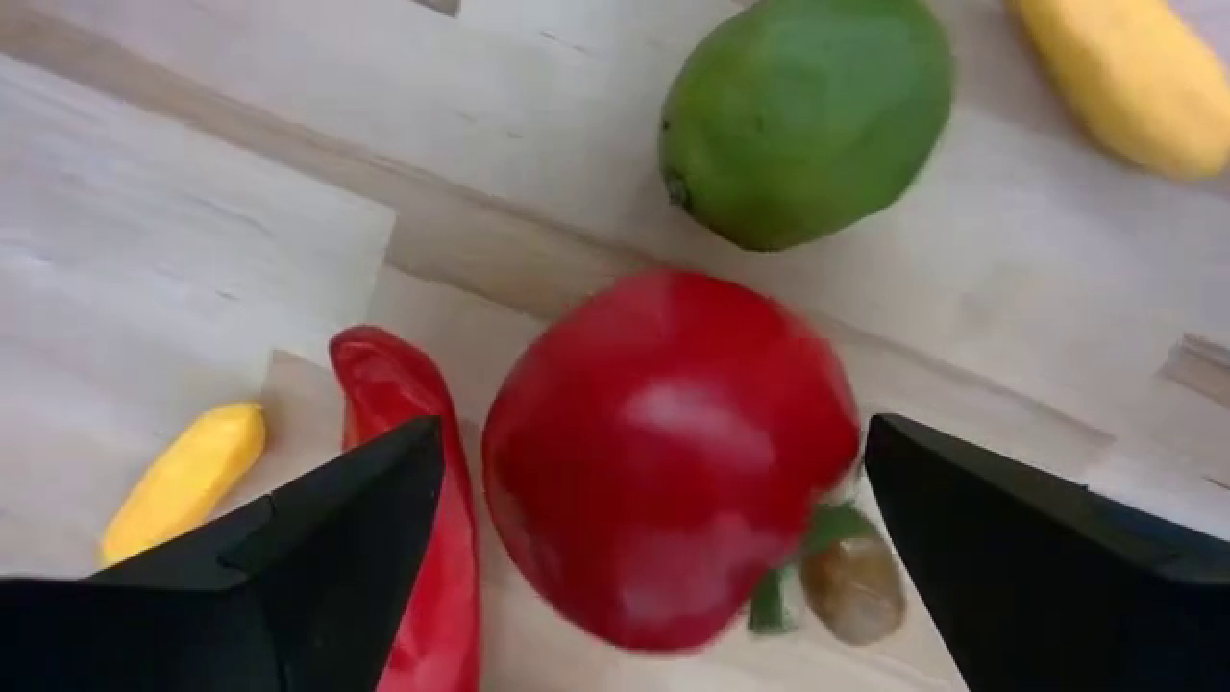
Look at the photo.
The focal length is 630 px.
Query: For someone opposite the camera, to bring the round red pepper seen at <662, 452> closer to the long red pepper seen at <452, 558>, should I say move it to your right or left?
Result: Right.
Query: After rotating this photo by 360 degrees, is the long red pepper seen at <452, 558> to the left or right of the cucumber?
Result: Left.
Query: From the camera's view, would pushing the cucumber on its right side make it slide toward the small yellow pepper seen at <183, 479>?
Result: Yes.
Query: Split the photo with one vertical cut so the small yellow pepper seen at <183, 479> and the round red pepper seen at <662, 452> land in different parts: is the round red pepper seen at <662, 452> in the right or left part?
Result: Right.
